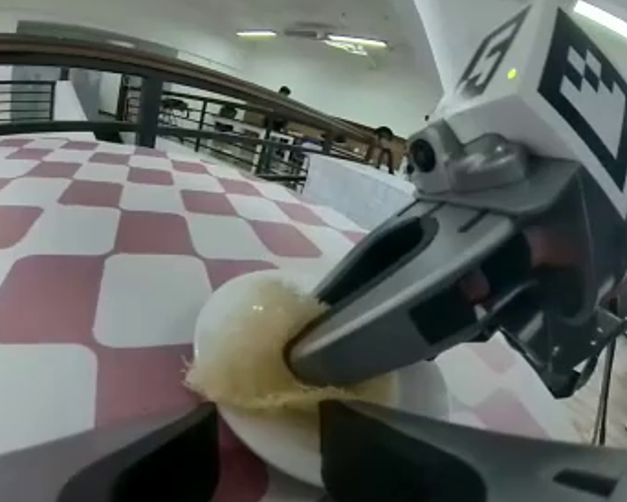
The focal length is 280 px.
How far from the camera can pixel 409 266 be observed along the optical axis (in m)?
0.105

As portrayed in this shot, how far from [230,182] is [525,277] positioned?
0.420 metres

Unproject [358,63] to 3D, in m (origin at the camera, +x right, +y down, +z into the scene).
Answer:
(0.989, -3.762, 5.071)

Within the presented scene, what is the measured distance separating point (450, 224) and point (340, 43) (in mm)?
6423

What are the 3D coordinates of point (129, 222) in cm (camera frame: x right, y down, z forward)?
(-16.4, -2.8, 21.4)

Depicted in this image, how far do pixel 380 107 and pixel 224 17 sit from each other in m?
4.001

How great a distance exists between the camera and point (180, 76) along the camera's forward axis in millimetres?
749

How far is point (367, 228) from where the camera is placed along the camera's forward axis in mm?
1366

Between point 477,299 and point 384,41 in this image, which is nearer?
point 477,299

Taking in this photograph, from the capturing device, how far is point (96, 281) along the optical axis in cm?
13.9

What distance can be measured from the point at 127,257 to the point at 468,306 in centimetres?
20.5

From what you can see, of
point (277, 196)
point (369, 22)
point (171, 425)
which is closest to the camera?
point (171, 425)

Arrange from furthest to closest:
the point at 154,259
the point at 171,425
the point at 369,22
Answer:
the point at 369,22 → the point at 154,259 → the point at 171,425

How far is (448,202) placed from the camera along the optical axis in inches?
4.97

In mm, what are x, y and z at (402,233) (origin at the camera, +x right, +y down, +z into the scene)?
(46, -9, 144)

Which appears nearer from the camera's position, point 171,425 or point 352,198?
point 171,425

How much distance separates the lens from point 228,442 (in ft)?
0.307

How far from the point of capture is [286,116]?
4.556 feet

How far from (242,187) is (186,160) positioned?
0.523 ft

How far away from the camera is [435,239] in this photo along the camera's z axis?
0.109 m

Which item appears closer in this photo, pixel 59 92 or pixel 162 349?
pixel 162 349

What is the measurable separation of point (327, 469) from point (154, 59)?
989 mm

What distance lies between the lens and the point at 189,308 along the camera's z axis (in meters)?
0.153
